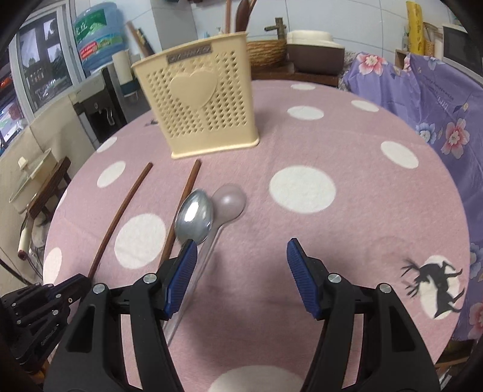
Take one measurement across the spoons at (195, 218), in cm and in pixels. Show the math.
Physical span ≈ 3.4 cm
Edges: (178, 211), (211, 225)
Span in the image = √((211 − 178)² + (225 − 211)²) = 36 px
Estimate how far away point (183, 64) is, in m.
0.162
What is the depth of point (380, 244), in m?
0.128
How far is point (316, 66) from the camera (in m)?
0.530
